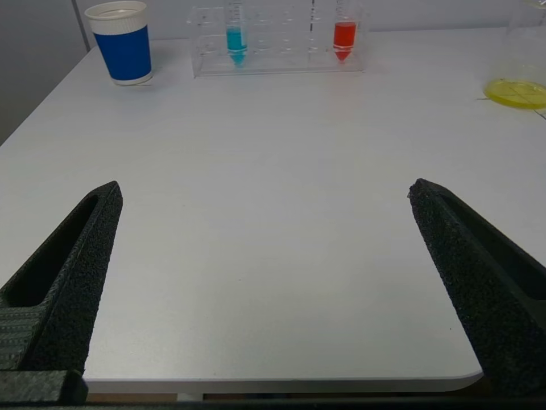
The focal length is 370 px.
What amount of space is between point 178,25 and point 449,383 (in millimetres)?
645

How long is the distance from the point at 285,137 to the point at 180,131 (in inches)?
4.53

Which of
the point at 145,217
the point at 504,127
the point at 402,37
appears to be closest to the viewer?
the point at 145,217

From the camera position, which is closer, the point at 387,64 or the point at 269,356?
the point at 269,356

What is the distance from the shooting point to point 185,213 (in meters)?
0.300

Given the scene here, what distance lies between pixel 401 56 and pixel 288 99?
0.709 feet

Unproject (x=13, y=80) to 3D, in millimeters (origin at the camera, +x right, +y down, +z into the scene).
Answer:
(-556, -267, 734)

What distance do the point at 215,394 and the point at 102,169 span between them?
0.775ft

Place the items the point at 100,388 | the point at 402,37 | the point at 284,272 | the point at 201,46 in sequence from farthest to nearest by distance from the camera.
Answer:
the point at 402,37, the point at 201,46, the point at 284,272, the point at 100,388

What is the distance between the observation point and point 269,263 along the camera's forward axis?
0.262m

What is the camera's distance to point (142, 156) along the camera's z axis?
0.360 m

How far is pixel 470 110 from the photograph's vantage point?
1.390ft

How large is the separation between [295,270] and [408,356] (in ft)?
0.280

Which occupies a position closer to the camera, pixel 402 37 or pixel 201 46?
pixel 201 46

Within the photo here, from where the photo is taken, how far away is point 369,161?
353 millimetres

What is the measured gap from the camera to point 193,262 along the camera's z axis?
0.861 ft

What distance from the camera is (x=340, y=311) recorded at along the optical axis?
23.6 centimetres

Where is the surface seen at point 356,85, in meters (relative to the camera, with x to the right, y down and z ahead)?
(0.105, -0.152, 0.475)

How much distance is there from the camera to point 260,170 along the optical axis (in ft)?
1.122

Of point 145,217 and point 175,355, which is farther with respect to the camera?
point 145,217

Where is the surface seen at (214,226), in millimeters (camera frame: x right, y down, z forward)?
(-47, 17, 289)

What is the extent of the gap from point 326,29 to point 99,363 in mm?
515

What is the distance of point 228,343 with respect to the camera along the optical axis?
218 millimetres
